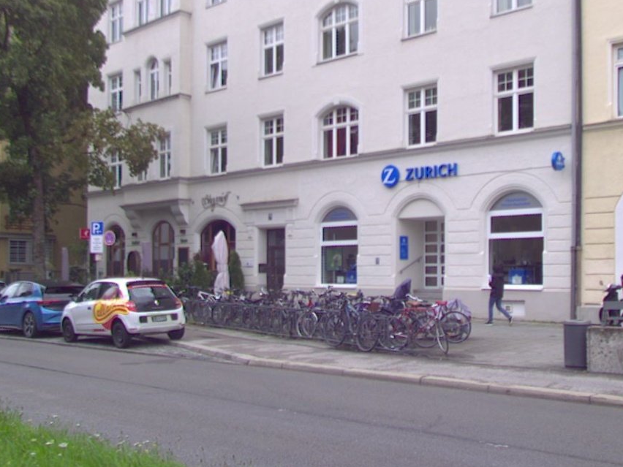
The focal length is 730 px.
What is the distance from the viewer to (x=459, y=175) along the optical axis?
72.8 feet

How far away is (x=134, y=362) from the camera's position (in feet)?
46.8

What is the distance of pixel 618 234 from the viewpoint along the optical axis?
18688mm

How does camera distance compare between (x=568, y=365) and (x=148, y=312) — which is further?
(x=148, y=312)

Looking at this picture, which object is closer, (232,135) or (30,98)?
(30,98)

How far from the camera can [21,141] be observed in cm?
2563

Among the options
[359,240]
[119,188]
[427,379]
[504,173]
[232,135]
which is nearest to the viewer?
[427,379]

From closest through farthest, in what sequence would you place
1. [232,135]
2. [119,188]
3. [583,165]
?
[583,165] < [232,135] < [119,188]

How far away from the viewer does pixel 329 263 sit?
86.3 ft

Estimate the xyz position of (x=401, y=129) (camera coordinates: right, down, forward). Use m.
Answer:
(2.98, -3.30, 23.88)

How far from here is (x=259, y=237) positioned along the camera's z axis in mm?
28607

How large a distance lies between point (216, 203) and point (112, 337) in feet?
45.0

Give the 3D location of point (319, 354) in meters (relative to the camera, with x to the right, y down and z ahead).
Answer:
(0.18, 2.28, 14.07)

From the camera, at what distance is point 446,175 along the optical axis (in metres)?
22.4

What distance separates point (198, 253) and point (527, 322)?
50.9ft

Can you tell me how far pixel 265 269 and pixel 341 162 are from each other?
584 cm

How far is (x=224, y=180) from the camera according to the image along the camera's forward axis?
2992cm

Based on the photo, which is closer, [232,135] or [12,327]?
[12,327]

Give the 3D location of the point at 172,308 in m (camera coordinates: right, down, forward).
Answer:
(-3.25, 1.71, 17.25)

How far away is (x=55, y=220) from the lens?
4691cm

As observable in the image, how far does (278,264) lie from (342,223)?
4.83 metres

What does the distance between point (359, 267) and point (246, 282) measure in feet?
19.2

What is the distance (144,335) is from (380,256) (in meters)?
9.73
